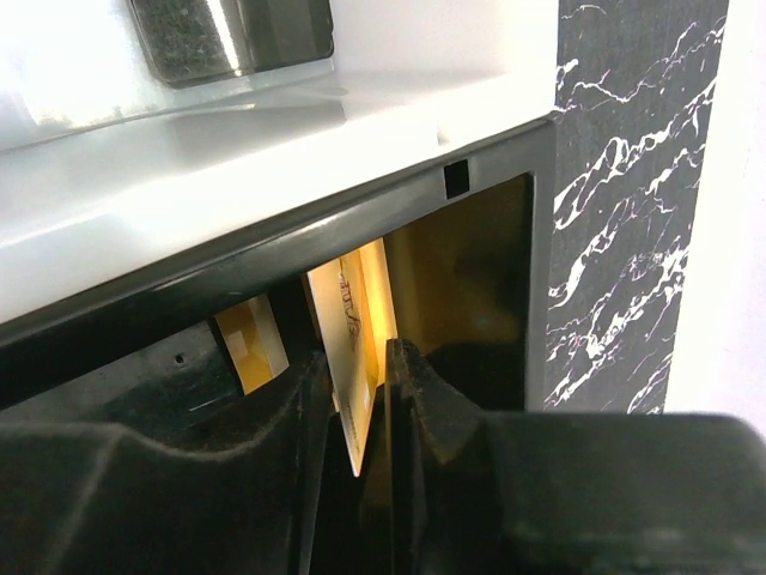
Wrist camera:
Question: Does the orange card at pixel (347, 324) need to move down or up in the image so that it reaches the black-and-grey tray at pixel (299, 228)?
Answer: up

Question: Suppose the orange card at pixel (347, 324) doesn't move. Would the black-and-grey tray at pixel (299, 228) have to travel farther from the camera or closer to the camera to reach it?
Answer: farther

